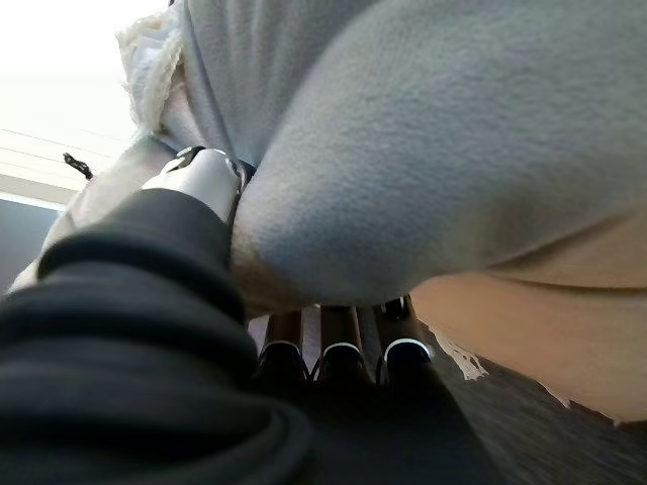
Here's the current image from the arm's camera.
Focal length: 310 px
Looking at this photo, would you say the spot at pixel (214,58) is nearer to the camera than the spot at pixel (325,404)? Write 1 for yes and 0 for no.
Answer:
0
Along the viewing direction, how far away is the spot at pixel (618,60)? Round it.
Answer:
5 cm.
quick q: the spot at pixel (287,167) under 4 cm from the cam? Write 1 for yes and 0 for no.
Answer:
0
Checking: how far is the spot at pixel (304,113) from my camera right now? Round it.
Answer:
It's about 7 cm away.
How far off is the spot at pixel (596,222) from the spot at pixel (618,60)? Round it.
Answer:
About 3 cm.
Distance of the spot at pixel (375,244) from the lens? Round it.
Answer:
It's about 6 cm away.
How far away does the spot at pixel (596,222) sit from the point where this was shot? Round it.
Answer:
Somewhere near 6 cm.
